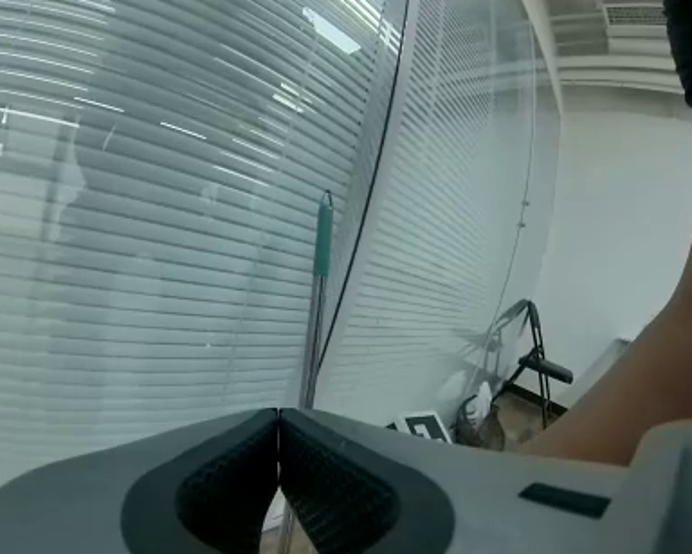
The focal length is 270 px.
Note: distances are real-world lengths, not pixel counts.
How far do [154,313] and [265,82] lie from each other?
13.04 inches

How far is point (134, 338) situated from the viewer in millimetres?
262

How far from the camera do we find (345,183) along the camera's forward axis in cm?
43.3

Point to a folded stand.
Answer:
(534, 363)

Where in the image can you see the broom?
(321,273)

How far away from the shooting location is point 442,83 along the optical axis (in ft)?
1.836

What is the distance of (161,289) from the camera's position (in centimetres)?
27.4

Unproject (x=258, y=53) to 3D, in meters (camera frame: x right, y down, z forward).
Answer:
(-0.096, -0.291, 0.281)

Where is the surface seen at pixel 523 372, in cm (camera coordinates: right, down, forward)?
(146.8, 74.9, 207.2)

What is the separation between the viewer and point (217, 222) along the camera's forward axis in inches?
12.01

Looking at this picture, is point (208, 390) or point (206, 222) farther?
point (208, 390)

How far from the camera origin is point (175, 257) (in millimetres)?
279

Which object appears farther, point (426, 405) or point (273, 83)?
point (426, 405)

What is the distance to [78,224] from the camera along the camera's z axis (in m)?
0.192

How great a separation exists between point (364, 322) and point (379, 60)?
48.5 centimetres

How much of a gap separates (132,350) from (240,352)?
6.10 inches

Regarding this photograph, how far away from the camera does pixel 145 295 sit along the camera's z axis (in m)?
0.261

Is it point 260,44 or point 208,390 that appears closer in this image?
point 260,44

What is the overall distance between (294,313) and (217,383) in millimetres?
164
